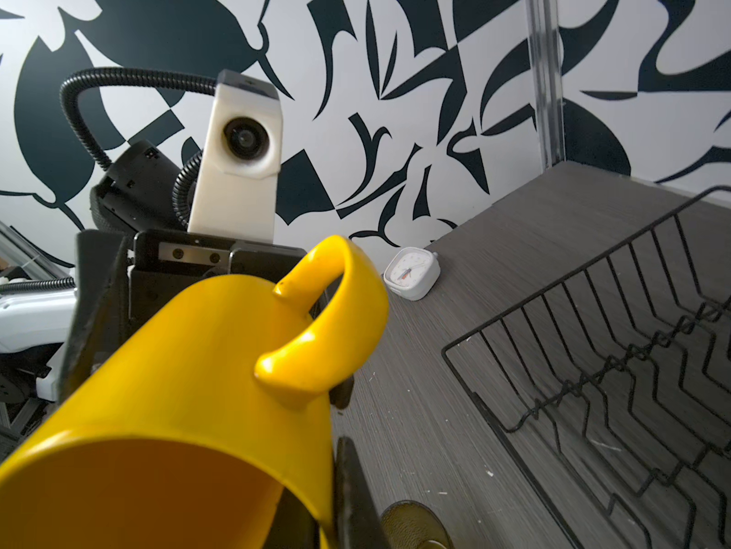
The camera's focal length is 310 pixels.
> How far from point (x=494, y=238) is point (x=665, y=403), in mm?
335 millimetres.
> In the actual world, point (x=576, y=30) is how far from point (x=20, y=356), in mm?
926 millimetres.
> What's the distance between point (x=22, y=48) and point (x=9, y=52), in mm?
19 millimetres.
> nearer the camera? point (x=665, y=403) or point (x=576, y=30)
Point (x=665, y=403).
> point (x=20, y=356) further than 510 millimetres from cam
No.
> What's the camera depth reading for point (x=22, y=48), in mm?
388 millimetres.
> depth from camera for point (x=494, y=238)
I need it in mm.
628 millimetres.
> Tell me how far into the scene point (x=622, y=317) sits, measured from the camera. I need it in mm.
436 millimetres.
